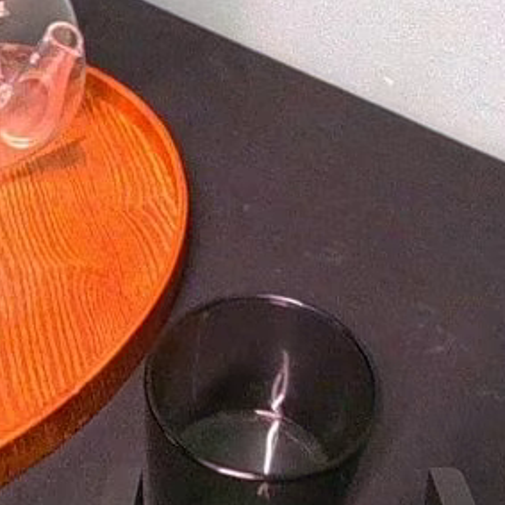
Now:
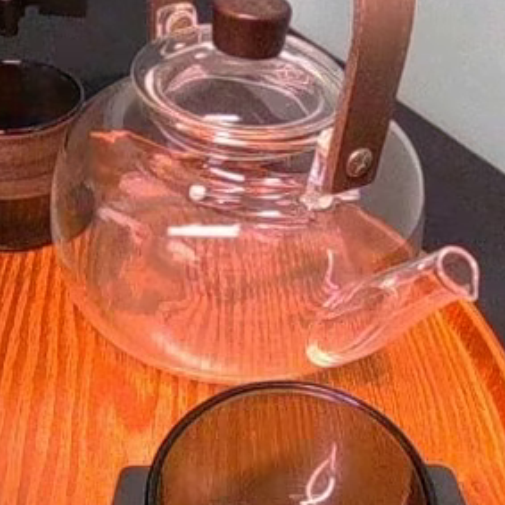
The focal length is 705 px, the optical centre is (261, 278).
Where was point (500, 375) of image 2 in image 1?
[160, 139]
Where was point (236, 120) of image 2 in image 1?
out of view
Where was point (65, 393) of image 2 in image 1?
out of view
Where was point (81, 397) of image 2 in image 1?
out of view
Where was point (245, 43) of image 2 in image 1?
out of view
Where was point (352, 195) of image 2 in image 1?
out of view
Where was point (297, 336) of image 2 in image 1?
out of view
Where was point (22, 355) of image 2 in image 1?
out of view
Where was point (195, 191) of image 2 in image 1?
out of view
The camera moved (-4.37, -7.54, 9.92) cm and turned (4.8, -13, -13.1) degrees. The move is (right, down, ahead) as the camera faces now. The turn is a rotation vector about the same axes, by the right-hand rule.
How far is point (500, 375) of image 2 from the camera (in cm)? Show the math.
Same point in image 1: (160, 139)
Lens distortion: small
Corrected for the turn = (160, 139) rotated by (-4.8, 13, 13.1) degrees = (347, 199)
Parallax in y = 199 - 375 = -176 px
Pixels from centre = 199 - 278 = -79 px
Depth = (focal length · move down - pixels from centre · move ahead) / parallax = (705 · (-7.54) - (-79) · 9.92) / (-176) = (-5315.7 - (-783.68)) / (-176) = -4532.02 / (-176) = 25.8 cm
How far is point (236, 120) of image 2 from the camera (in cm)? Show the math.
Same point in image 1: out of view, so can't triangulate
Depth by eye ≈ 22.5 cm
